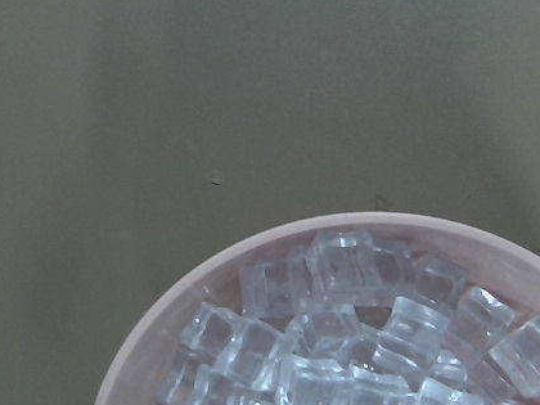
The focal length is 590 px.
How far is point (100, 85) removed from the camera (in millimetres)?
291

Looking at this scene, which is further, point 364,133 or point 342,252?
point 364,133

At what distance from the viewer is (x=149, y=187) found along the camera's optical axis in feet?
0.965

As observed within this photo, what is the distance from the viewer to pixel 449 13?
0.925 feet

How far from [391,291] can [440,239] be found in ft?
0.112

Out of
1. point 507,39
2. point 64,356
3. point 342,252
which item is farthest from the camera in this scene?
point 64,356

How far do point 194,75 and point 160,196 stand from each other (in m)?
0.061

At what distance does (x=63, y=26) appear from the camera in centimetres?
29.0

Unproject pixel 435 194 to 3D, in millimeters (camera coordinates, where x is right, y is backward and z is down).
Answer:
(80, -289, -4)

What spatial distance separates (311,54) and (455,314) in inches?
5.35

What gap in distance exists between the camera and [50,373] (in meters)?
0.304

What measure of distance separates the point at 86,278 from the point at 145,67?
0.110 m

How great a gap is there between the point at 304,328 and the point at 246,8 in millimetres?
153

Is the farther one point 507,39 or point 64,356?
point 64,356

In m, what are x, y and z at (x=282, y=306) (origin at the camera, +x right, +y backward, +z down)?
(0.005, -0.237, 0.042)

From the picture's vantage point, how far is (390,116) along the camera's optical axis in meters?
0.286

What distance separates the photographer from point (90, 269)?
0.299 m

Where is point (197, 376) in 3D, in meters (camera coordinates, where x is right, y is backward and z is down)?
(-0.030, -0.244, 0.072)

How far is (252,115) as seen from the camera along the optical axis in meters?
0.289

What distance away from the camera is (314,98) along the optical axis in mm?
287

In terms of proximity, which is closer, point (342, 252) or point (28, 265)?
point (342, 252)

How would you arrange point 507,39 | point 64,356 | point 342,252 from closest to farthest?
point 342,252
point 507,39
point 64,356

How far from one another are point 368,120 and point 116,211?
13.2 cm
